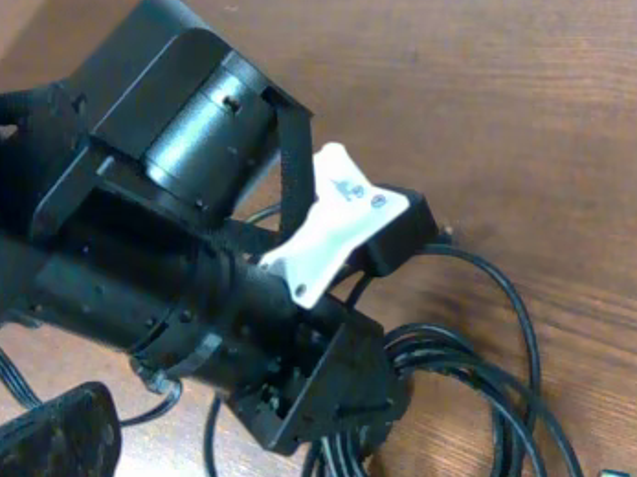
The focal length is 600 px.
<question>Could you estimate how far the spot at <636, 94> is from the camera?
(A) 35 centimeters (B) 23 centimeters (C) 9 centimeters (D) 15 centimeters</question>
<answer>A</answer>
<question>What's the distance from my viewpoint to the spot at <98, 123>?
(A) 36 centimeters (B) 19 centimeters</question>
<answer>B</answer>
<question>When you look at this picture and think about how far things are from the camera, which would you say is nearer, the spot at <305, 433> or the spot at <336, 455>?
(A) the spot at <305, 433> (B) the spot at <336, 455></question>
<answer>A</answer>
<question>In the actual world, the spot at <636, 94> is how far from the spot at <98, 123>?
(A) 32 centimeters (B) 15 centimeters (C) 7 centimeters</question>
<answer>A</answer>
<question>The spot at <305, 433> is how far from the spot at <202, 428>?
(A) 180 centimeters (B) 18 centimeters (C) 84 centimeters (D) 39 centimeters</question>
<answer>B</answer>
